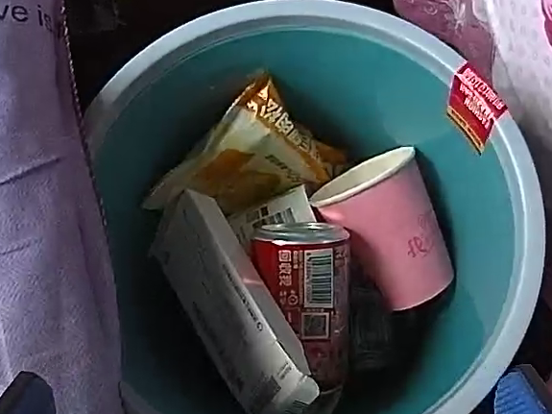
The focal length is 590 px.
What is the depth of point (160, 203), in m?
0.362
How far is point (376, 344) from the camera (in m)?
0.383
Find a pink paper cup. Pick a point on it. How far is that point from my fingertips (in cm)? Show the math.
Where the fingertips would meet: at (280, 379), depth ≈ 12.9 cm
Pink paper cup: at (378, 199), depth ≈ 33.7 cm
Forward = object depth − fingertip depth = 33.7 − 12.9 = 20.8 cm
Right of the fingertips ≈ 5.8 cm
Down from the fingertips ≈ -4.7 cm
Straight-line distance = √(forward² + right² + down²) = √(20.8² + 5.8² + (-4.7)²) = 22.1 cm
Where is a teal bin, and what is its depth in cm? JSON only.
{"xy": [357, 73], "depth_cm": 32.7}
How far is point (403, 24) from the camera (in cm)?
28.3
